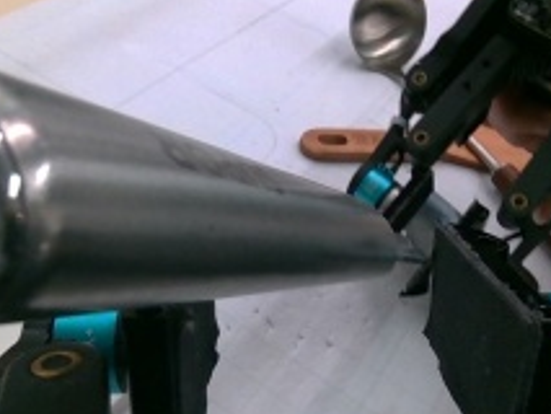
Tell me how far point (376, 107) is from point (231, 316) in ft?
0.705

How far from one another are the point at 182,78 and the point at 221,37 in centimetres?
6.6

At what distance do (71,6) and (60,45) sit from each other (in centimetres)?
5.5

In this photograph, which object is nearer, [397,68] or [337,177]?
[337,177]

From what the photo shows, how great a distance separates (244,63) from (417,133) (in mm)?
252

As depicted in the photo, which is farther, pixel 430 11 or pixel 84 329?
pixel 430 11

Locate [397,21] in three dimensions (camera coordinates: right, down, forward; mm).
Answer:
(93, -141, 438)

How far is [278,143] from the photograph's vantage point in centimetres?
36.7

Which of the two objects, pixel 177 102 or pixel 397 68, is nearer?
pixel 177 102

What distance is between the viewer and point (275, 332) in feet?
0.882

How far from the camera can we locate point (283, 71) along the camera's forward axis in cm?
42.6

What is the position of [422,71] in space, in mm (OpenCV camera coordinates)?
(53, -49, 206)

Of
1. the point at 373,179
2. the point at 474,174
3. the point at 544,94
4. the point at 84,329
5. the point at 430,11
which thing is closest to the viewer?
the point at 84,329

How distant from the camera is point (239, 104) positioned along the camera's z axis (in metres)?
0.388

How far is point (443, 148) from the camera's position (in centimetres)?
20.2

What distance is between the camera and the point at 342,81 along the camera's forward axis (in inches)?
16.99

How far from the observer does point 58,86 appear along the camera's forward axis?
1.206 ft

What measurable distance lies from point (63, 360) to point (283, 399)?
19.2 centimetres

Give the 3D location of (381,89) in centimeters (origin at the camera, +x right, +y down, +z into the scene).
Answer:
(8.0, -8.9, 43.3)

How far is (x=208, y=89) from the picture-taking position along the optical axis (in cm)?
39.4

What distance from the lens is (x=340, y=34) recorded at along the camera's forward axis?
1.575 feet

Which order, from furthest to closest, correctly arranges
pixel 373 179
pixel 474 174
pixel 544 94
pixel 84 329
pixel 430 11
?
pixel 430 11, pixel 474 174, pixel 544 94, pixel 373 179, pixel 84 329

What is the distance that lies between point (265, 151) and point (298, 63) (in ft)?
0.363
